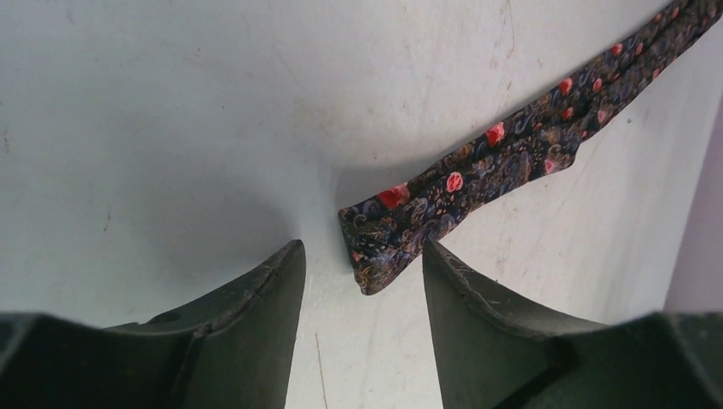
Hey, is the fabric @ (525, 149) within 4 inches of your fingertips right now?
no
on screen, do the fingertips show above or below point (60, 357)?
above
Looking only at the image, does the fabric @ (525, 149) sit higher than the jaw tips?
yes
